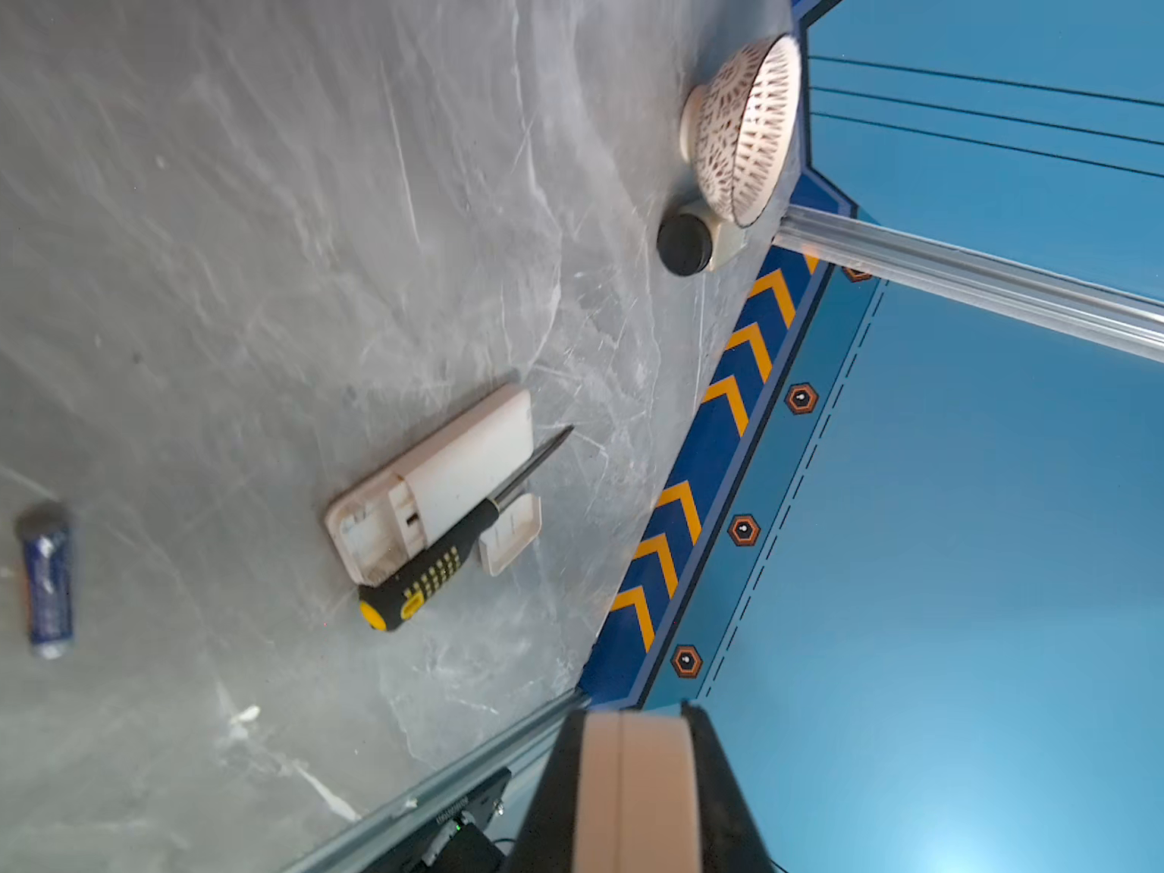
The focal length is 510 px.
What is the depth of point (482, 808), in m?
0.532
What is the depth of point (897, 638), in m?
0.657
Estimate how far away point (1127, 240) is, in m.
0.526
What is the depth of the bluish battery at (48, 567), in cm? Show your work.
True size ≈ 4.9 cm
Edge pixels: (41, 505), (58, 656)
Size in the image = sqrt((58 - 41)^2 + (656 - 505)^2) = 152 px
Depth = focal length * true size / size in the image = 510 * 4.9 / 152 = 16.4 cm
